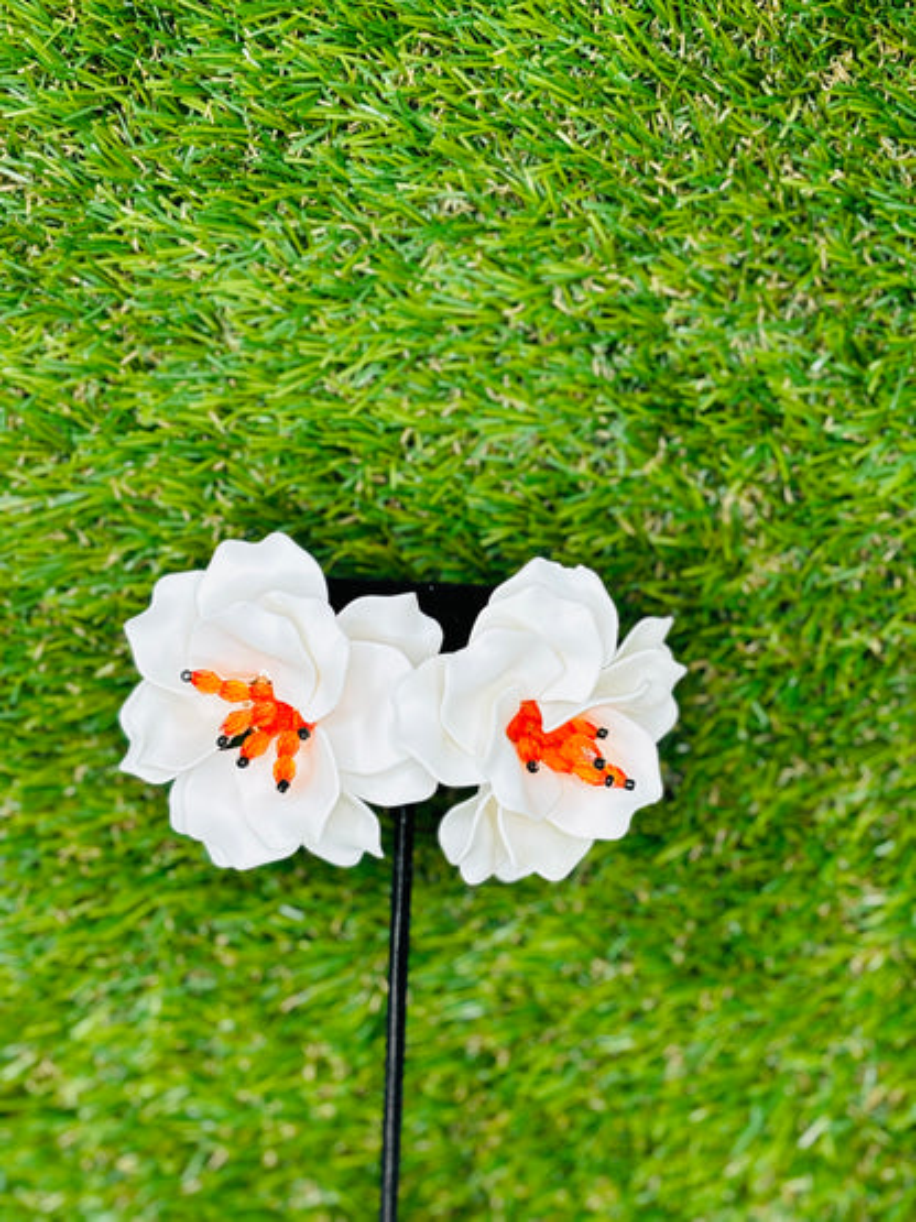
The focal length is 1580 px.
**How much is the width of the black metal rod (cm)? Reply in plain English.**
Just about 0.4 centimetres.

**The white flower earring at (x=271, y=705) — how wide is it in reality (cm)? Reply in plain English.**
Something like 6.7 centimetres.

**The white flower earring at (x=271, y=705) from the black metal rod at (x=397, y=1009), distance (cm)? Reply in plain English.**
Just about 7.8 centimetres.

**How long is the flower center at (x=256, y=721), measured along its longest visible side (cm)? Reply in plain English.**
2.8 centimetres, roughly.

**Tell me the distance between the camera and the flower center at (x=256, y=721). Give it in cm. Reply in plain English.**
Its depth is about 31.3 centimetres.

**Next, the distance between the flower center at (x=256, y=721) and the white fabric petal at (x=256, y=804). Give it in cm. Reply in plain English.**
About 1.7 centimetres apart.

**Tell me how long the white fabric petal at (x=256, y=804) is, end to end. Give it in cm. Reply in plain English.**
My estimate is 3.4 centimetres.

